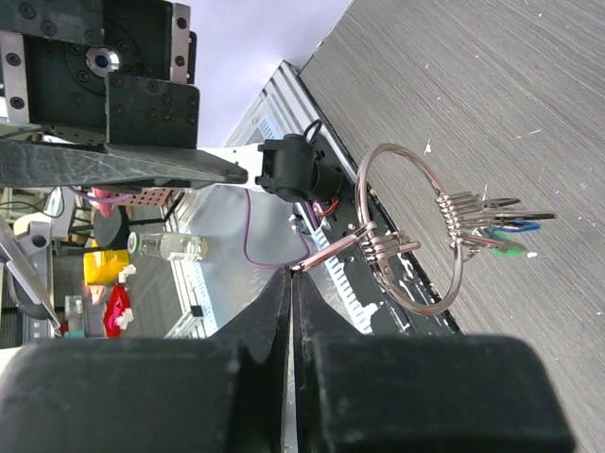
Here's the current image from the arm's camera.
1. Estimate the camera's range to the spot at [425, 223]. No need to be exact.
497 millimetres.
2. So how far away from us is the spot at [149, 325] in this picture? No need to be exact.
2413 millimetres.
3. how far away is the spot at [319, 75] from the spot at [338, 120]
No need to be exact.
115 millimetres.
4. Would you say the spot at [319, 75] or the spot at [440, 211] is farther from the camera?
The spot at [319, 75].
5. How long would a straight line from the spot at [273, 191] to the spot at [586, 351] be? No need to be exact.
396 millimetres.
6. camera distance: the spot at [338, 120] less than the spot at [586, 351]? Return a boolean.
False
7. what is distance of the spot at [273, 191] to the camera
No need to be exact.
522 millimetres.
